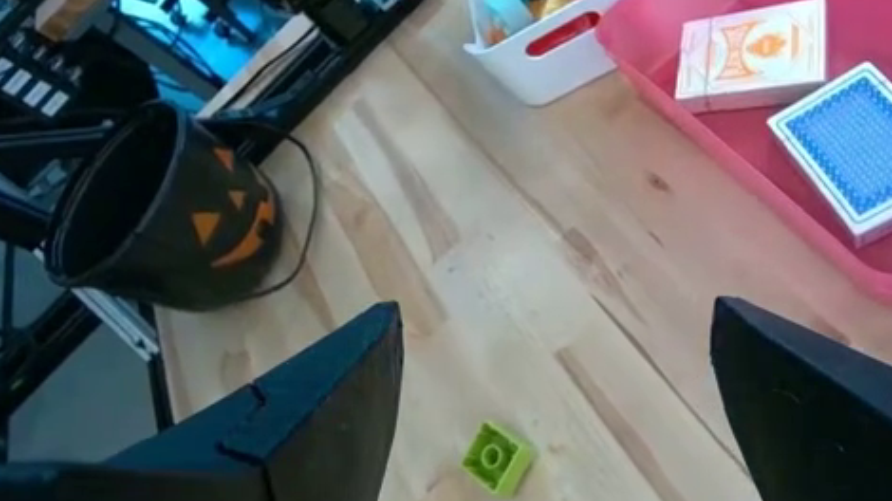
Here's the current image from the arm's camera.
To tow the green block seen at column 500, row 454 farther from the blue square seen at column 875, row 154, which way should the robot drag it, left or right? Left.
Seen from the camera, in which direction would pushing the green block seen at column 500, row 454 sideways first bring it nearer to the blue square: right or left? Right.
